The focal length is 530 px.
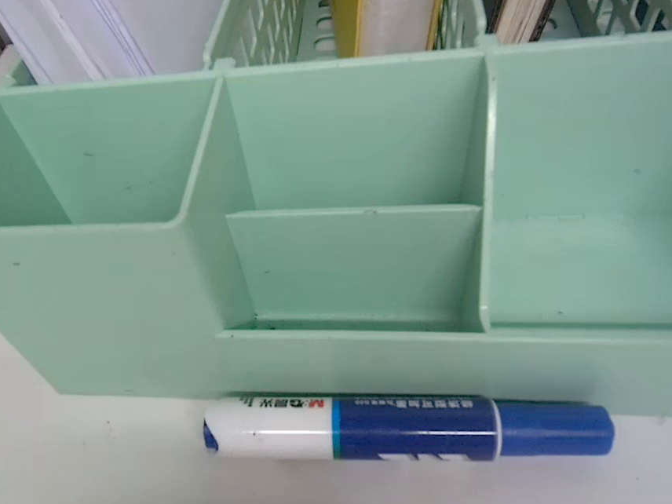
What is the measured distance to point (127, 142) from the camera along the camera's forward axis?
7.21 inches

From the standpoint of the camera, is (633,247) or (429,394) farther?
(633,247)

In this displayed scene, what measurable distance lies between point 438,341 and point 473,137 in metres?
0.062

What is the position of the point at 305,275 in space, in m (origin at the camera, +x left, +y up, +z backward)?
(0.011, -0.008, -0.184)

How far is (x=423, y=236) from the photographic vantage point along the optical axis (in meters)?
0.167

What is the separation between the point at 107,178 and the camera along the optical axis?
0.194 meters

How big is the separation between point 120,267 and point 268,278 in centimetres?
5.8

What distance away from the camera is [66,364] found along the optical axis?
0.178 m

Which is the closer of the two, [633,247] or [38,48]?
[38,48]

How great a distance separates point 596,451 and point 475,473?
36mm

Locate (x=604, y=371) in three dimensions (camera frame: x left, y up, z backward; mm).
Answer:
(-79, -34, -164)

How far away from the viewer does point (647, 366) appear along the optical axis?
16.1 centimetres

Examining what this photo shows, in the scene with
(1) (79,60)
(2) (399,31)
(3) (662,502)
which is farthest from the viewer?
(2) (399,31)

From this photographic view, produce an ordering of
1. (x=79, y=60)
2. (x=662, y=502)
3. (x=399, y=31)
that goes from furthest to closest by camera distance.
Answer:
(x=399, y=31), (x=79, y=60), (x=662, y=502)

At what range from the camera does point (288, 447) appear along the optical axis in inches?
6.48

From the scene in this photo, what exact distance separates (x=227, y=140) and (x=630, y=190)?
145 mm

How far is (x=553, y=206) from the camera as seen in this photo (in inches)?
8.47

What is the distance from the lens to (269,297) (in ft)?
0.635

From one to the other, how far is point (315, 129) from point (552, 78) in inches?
2.89

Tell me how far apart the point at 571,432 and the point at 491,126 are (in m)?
0.088

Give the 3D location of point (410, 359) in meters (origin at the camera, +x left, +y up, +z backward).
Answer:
(-0.022, -0.032, -0.164)

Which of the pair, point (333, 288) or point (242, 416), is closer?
point (242, 416)

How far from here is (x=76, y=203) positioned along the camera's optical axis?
0.203 metres
